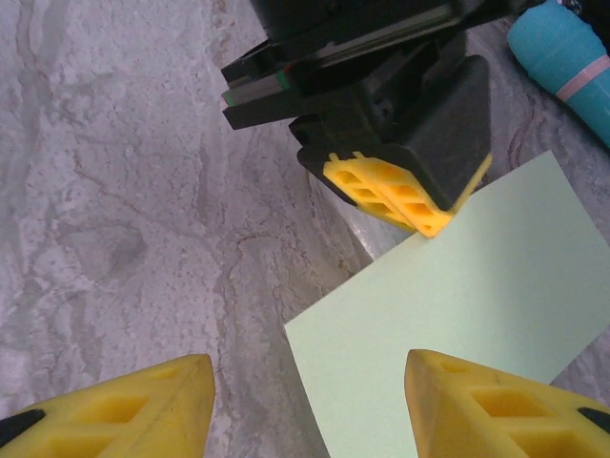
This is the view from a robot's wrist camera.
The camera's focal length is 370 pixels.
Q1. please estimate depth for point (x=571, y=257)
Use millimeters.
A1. 206mm.

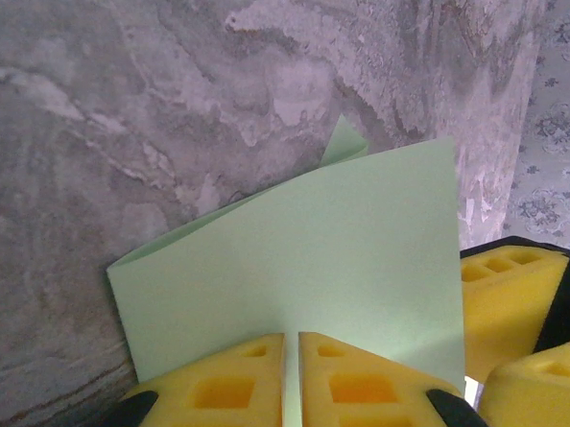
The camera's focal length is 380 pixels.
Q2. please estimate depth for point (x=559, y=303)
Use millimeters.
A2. 136mm.

